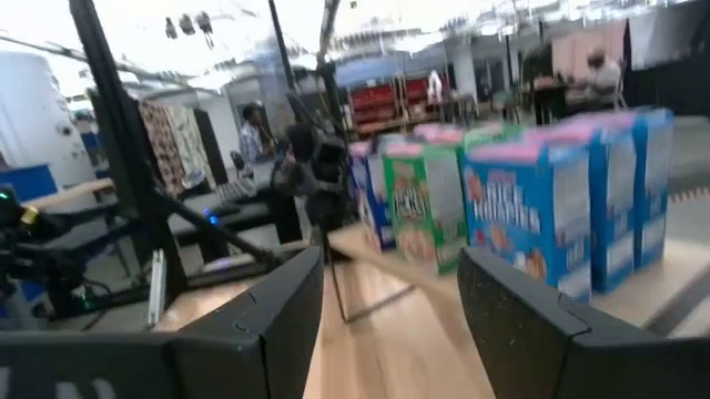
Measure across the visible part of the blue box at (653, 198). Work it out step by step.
Real size ~ 12.7 cm
Opposite edges: (653, 111), (653, 263)
Size in pixels = 263 - 111 = 152 px
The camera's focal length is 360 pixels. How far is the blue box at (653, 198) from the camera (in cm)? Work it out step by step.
Depth = focal length * real size / size in pixels = 360 * 12.7 / 152 = 30.1 cm
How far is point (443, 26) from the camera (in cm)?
483.3
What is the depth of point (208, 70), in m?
4.363
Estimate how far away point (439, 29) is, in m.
4.840
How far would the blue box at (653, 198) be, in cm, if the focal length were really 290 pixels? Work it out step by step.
Depth = focal length * real size / size in pixels = 290 * 12.7 / 152 = 24.2 cm
